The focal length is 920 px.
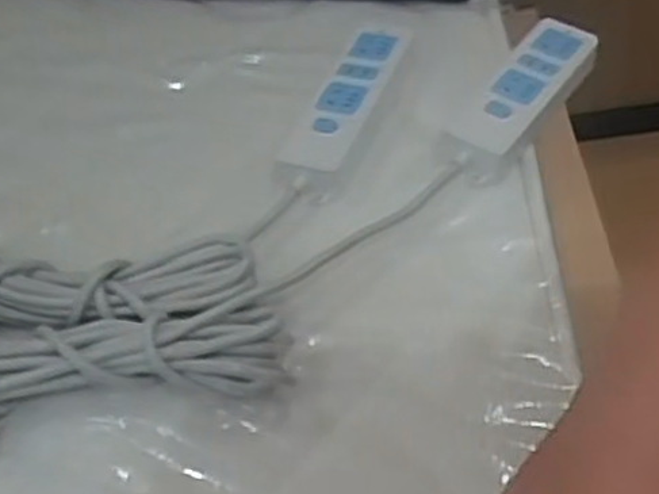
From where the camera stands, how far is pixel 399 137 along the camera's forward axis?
27.62 inches

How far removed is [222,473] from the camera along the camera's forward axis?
0.545 metres

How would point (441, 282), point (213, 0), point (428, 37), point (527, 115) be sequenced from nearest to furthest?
point (441, 282), point (527, 115), point (428, 37), point (213, 0)

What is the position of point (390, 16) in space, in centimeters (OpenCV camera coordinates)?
(5.3, -19.9, 79.5)

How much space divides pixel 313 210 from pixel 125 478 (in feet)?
0.746

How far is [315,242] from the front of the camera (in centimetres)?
66.2

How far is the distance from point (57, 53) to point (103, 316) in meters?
0.325

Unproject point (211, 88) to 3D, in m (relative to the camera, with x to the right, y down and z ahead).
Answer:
(-0.098, -0.132, 0.769)

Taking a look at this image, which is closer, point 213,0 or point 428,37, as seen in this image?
point 428,37

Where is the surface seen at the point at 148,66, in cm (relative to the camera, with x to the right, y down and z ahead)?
(-15.7, -15.6, 80.3)

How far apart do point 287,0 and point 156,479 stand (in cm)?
46.2

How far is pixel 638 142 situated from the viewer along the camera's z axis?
1.319 m

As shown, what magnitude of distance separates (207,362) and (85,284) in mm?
109

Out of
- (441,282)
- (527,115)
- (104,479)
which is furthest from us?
(527,115)

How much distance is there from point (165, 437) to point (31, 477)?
0.081m

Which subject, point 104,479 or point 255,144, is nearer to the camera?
point 104,479

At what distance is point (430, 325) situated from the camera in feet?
1.969

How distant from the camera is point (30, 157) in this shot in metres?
0.759

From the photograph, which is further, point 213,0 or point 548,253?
point 213,0

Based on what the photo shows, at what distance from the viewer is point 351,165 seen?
682 millimetres

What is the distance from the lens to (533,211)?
26.11 inches

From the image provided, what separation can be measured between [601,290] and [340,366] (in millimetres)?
391

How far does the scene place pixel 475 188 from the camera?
0.670m
